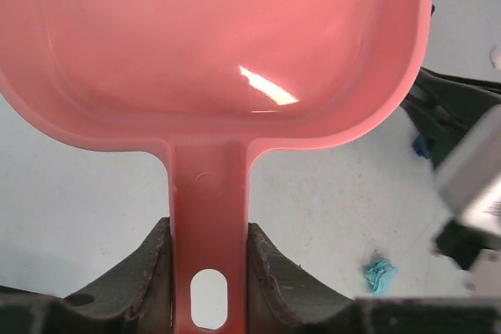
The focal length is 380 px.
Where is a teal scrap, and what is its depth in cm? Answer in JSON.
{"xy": [380, 273], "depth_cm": 45.9}
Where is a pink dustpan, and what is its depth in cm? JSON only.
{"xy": [204, 63], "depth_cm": 14.0}
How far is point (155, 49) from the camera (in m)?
0.138
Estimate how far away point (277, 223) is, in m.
0.420
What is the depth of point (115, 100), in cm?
14.3
